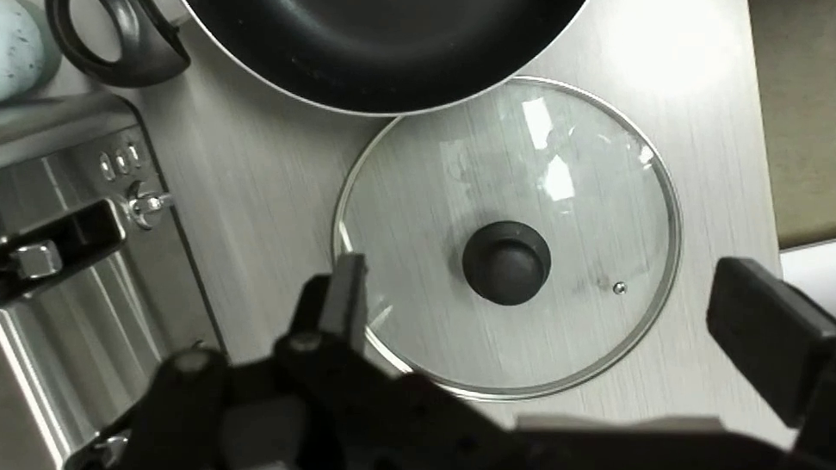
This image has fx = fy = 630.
If a cloth is pulled across the picture starting from the right edge, which gets covered first: the toaster or the lid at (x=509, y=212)?
(a) the toaster (b) the lid
-> (b)
Which way should the gripper drift, left or right, to bump into the toaster?
(a) left (b) right
-> (a)
If your eyes travel up the frame, which of the toaster or the lid is the final one they meet?
(a) the toaster (b) the lid
-> (b)
